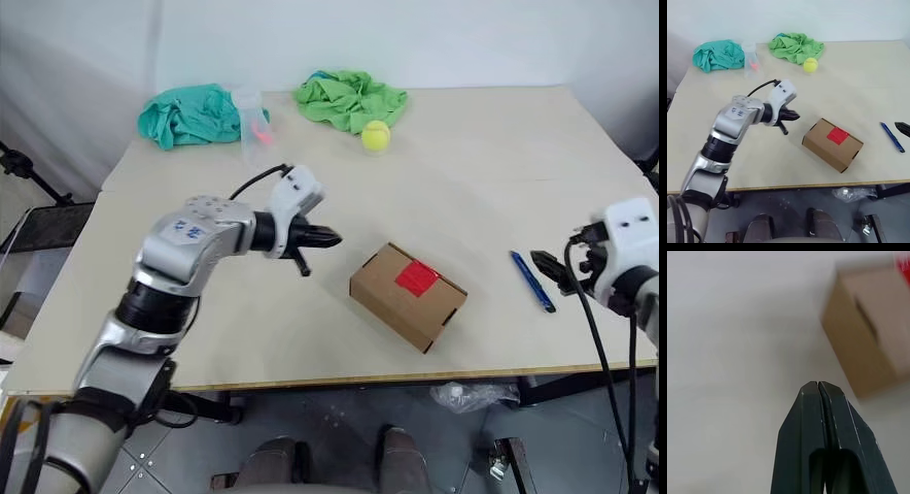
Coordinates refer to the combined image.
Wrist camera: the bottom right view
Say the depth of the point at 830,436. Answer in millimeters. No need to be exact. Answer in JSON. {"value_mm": 60}
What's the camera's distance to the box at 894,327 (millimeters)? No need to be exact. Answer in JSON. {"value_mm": 129}
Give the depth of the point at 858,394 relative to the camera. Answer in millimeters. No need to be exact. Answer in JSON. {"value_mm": 165}
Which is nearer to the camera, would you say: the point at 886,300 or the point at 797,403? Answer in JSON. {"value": "point at 797,403"}
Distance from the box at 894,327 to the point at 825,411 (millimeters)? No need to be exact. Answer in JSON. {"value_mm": 95}
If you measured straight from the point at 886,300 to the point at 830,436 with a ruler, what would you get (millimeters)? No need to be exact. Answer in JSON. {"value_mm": 121}
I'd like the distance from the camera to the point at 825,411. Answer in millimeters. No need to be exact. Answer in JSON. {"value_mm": 69}
